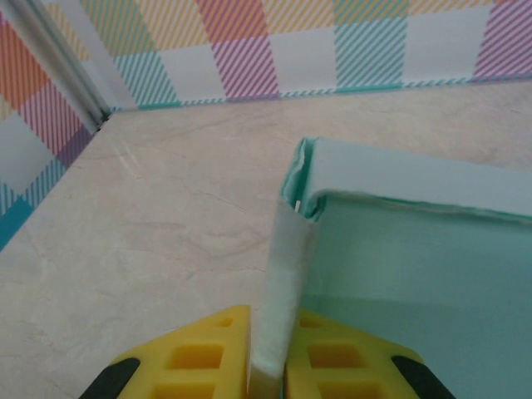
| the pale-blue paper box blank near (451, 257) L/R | Right |
